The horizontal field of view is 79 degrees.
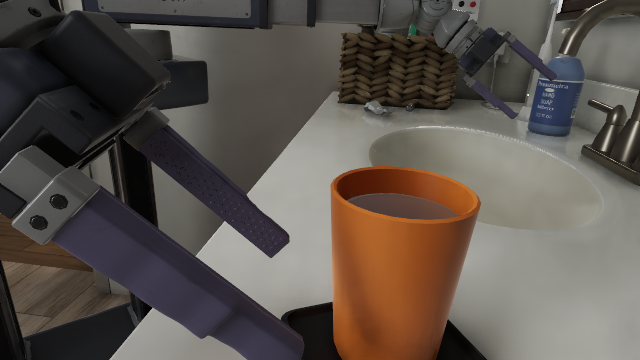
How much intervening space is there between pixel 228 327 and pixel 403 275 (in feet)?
0.248

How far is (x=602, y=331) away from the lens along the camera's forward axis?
0.816 feet

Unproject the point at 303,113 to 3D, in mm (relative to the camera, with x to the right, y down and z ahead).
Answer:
(-56, -224, 1319)

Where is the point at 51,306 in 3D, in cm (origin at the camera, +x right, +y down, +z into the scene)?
(-109.8, 51.7, 160.1)

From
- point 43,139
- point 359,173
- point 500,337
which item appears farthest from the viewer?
point 500,337

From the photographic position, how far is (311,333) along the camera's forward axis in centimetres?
23.0

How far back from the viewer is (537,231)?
38.1 centimetres

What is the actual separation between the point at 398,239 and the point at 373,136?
56.3cm

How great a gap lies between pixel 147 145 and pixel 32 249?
2285 mm

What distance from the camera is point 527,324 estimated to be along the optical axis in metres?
0.252

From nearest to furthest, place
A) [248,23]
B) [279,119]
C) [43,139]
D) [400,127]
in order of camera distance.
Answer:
[43,139]
[248,23]
[400,127]
[279,119]

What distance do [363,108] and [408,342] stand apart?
2.757ft

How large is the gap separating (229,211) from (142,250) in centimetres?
10.2

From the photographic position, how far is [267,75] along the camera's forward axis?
4.239ft

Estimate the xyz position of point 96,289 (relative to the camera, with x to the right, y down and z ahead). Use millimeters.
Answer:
(-980, 480, 1716)

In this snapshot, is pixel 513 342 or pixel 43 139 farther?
pixel 513 342

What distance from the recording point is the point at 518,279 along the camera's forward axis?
11.80 inches

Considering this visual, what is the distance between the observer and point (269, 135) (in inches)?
53.61

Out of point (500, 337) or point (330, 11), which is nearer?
point (500, 337)

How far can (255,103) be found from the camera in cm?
133.0

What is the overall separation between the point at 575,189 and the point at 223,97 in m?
1.083

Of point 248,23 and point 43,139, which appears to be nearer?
point 43,139

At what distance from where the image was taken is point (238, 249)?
0.323 meters
